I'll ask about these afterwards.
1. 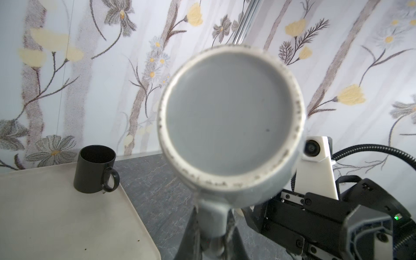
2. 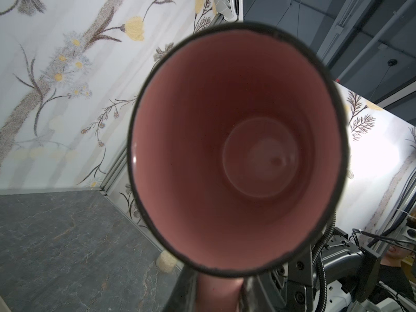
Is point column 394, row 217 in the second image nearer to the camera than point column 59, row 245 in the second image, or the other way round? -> point column 59, row 245 in the second image
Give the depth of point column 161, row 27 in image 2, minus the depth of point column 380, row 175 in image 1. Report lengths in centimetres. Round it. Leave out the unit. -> 18
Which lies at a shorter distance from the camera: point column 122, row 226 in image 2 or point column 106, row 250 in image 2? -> point column 106, row 250 in image 2
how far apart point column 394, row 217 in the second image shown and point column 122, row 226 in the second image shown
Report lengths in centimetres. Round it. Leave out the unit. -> 102
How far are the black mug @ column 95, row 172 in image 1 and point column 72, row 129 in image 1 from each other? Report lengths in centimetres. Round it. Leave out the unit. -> 17
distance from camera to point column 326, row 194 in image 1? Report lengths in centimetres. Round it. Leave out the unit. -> 18
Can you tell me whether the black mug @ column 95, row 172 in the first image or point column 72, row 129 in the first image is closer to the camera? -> black mug @ column 95, row 172 in the first image
